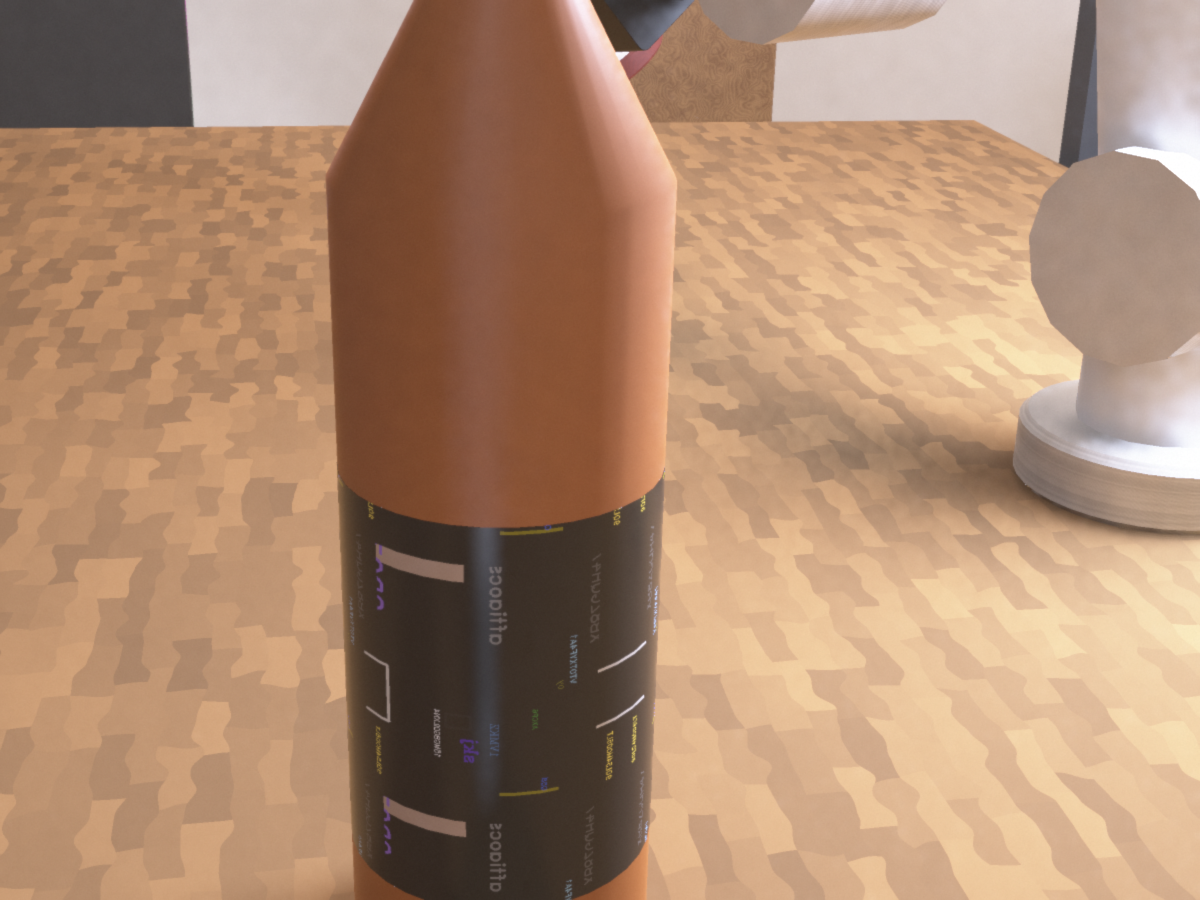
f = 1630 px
Range to pixel (670, 231)?
Answer: 40.4 centimeters, roughly.
what's the real distance pixel (1074, 229) to pixel (254, 560)
Answer: Looks like 40.9 centimeters.
Which one is more in the foreground, pixel (1074, 229) or pixel (698, 198)?
Answer: Pixel (1074, 229).
Ranking pixel (653, 831) and pixel (544, 401) by distance from the camera, which comes out farther?
Answer: Pixel (653, 831) is the more distant one.
From the camera, how far is pixel (254, 560)?
Answer: Approximately 72.5 centimeters.
is pixel (626, 183) further away than 20 centimeters from cam
Return a boolean.
Answer: True
